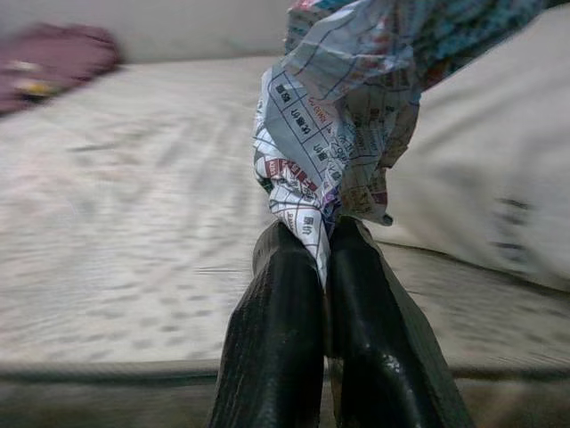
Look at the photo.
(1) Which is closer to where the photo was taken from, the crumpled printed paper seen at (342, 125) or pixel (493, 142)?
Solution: The crumpled printed paper seen at (342, 125).
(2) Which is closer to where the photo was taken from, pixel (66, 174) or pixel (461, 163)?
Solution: Pixel (461, 163).
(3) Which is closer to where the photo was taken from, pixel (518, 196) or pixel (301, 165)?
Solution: Pixel (301, 165).
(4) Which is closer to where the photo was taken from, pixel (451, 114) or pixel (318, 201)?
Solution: Pixel (318, 201).
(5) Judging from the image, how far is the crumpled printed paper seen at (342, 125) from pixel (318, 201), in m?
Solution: 0.019 meters.
